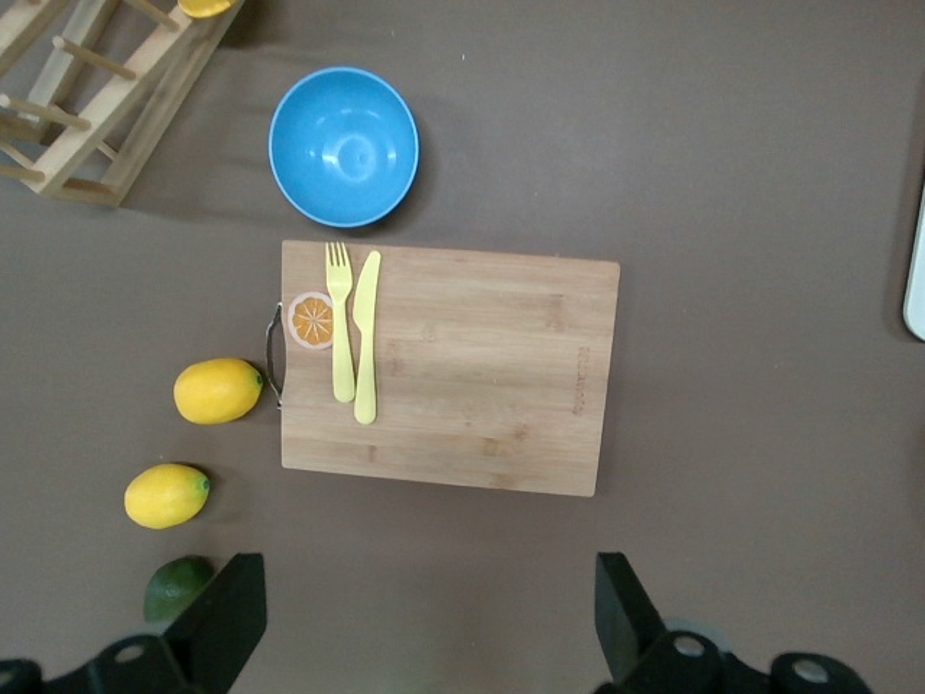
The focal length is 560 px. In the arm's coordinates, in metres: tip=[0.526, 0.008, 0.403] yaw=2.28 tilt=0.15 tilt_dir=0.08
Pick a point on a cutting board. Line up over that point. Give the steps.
Cutting board: at (493, 340)
Spot straight below the gripper: (491, 332)
Error right in the image: about 0.002 m
Error up in the image: about -0.007 m
Image right, in the arm's axes = (cos(yaw), sin(yaw)) = (cos(2.28), sin(2.28)) = (-0.651, 0.759)
Image up, in the arm's axes = (-sin(yaw), cos(yaw)) = (-0.759, -0.651)
Move = error right * image right + error up * image up = 0.002 * (-0.651, 0.759) + (-0.007) * (-0.759, -0.651) = (0.004, 0.006) m
Target = tip + move = (0.526, 0.008) + (0.004, 0.006) = (0.530, 0.014) m
Distance to move = sqrt(0.004^2 + 0.006^2) = 0.007 m
Lined up to begin with (within 0.02 m)? 0.007 < 0.02, so yes
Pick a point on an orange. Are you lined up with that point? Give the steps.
Orange: at (310, 311)
Spot straight below the gripper: (491, 332)
Error right in the image: about -0.178 m
Error up in the image: about 0.024 m
Image right, in the arm's axes = (cos(yaw), sin(yaw)) = (cos(2.28), sin(2.28)) = (-0.651, 0.759)
Image up, in the arm's axes = (-sin(yaw), cos(yaw)) = (-0.759, -0.651)
Move = error right * image right + error up * image up = -0.178 * (-0.651, 0.759) + 0.024 * (-0.759, -0.651) = (0.098, -0.151) m
Target = tip + move = (0.526, 0.008) + (0.098, -0.151) = (0.624, -0.143) m
Distance to move = sqrt(0.098^2 + (-0.151)^2) = 0.180 m
Lined up (within 0.02 m)? 0.180 >= 0.02, so no
